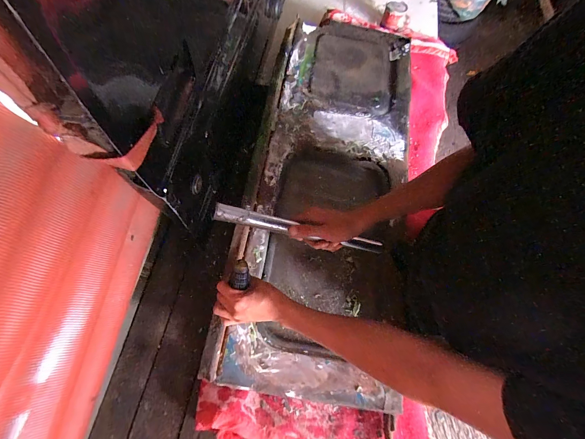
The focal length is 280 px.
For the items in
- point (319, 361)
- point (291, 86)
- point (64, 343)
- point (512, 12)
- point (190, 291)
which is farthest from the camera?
point (512, 12)

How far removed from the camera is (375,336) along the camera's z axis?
38.5 centimetres

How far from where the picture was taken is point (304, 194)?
25.92 inches

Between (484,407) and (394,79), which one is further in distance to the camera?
(394,79)

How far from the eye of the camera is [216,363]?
509 millimetres

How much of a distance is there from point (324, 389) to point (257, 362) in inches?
5.24

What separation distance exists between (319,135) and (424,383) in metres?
0.563

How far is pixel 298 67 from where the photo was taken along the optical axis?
2.549ft

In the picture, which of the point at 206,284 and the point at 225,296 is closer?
the point at 225,296

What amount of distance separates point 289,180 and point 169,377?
0.495 m

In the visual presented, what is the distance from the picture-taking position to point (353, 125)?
725 millimetres

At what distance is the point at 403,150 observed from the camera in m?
0.703

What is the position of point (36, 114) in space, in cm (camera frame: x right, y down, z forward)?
(-20.6, -8.5, 22.3)

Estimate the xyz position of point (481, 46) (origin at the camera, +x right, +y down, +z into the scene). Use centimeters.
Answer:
(125.6, -114.9, 184.3)

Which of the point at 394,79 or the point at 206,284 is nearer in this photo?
the point at 206,284

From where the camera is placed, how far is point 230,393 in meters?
0.533

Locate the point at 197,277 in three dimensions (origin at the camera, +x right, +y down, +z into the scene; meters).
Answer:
(-0.225, 0.138, 0.658)

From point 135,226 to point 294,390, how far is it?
16.00 inches

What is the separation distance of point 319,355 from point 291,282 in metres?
0.149

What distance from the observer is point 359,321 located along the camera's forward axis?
1.374ft

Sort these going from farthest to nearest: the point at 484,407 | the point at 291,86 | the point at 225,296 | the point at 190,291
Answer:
the point at 291,86, the point at 190,291, the point at 225,296, the point at 484,407

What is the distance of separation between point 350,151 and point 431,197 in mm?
280

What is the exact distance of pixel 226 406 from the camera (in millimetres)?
516
